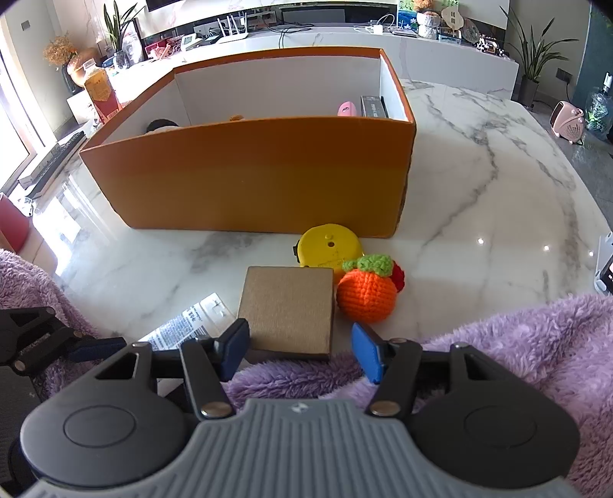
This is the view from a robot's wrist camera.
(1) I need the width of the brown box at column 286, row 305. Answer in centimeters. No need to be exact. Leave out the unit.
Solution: 6
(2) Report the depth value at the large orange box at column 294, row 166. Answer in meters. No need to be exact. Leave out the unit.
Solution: 0.20
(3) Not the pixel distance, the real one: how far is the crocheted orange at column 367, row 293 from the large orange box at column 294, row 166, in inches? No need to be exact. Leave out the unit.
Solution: 4
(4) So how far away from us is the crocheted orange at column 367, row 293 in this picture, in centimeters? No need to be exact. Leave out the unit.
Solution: 18
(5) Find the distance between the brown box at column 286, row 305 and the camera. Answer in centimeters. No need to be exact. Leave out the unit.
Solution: 17
